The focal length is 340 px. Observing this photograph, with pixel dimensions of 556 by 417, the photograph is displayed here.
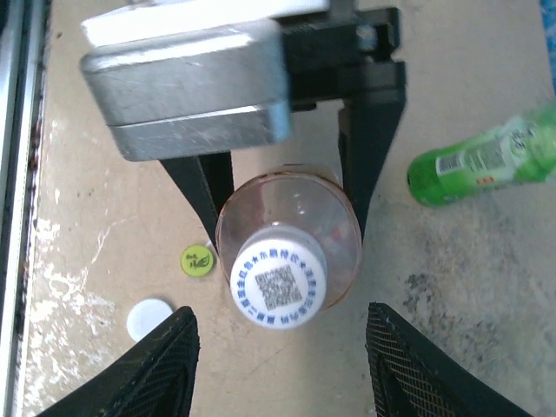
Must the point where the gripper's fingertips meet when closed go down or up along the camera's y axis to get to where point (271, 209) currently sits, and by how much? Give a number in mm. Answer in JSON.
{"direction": "up", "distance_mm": 31}

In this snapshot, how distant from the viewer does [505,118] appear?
0.500m

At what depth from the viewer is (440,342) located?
1.314 feet

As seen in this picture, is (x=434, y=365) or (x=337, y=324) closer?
(x=434, y=365)

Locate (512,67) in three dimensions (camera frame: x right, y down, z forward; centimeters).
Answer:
(36.5, -21.7, 52.5)

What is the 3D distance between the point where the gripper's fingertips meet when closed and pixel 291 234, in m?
0.026

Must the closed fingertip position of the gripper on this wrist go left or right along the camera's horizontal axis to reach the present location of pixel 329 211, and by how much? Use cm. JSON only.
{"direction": "right", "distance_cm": 2.0}

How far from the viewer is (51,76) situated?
306 millimetres

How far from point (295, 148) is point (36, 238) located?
259mm

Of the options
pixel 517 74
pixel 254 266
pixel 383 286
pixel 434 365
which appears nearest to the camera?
pixel 434 365

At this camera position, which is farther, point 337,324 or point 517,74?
point 517,74

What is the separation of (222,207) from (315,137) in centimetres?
26.0

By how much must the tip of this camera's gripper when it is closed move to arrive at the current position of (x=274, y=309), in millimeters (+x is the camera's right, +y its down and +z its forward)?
(-2, -1, 8)

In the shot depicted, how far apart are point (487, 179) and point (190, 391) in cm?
33.7

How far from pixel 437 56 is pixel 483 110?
4.07 inches

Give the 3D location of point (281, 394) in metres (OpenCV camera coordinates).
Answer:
(0.003, 0.183, 0.329)

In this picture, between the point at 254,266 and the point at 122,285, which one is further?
the point at 122,285

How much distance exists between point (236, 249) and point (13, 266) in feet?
0.790

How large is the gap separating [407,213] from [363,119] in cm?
31.7

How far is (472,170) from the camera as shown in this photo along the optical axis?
336 millimetres

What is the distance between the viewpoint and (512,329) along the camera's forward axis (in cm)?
44.1

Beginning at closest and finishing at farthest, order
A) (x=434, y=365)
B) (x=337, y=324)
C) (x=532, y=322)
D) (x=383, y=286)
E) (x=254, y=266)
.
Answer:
(x=434, y=365)
(x=254, y=266)
(x=337, y=324)
(x=383, y=286)
(x=532, y=322)

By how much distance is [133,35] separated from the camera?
7.0cm

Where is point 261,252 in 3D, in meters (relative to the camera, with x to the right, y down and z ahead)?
(-0.005, 0.013, 0.101)

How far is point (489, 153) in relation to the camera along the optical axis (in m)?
0.315

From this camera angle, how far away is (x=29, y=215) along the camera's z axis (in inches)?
11.27

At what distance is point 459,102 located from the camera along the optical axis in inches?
18.64
